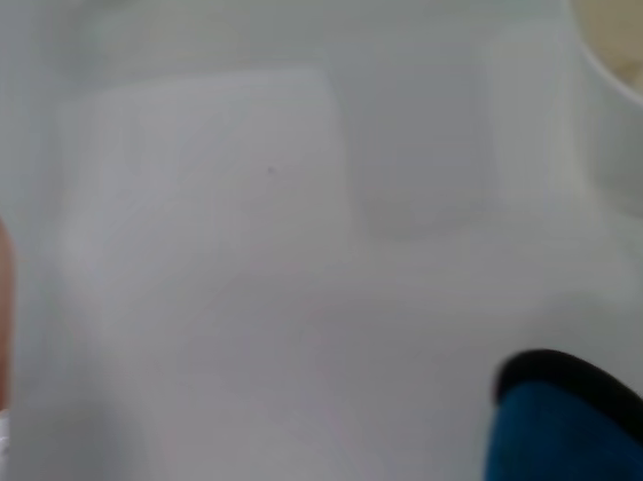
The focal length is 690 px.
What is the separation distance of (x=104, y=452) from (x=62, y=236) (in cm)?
9.5

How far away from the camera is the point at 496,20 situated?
290 mm

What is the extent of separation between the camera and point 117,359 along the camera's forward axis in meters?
0.285

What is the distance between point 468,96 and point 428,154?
1.14 inches

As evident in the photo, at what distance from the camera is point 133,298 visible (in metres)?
0.291

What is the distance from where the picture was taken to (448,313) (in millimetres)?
259

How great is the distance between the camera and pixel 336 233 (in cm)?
27.8

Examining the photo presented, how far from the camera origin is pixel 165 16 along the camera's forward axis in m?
0.328

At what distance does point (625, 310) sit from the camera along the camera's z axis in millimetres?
246

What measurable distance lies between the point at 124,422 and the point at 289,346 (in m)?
0.073

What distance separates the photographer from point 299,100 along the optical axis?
29.9 cm

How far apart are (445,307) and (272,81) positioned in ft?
0.410

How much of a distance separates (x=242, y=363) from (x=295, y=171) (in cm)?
8.2

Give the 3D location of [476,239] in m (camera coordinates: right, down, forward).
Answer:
(0.059, 0.000, 0.265)

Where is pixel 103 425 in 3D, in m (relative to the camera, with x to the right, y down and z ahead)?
(-0.086, 0.074, 0.278)

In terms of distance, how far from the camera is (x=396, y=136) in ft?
0.932

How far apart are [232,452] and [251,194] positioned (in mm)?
104

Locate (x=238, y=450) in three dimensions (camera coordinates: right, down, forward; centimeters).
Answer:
(-3.1, 8.0, 26.3)
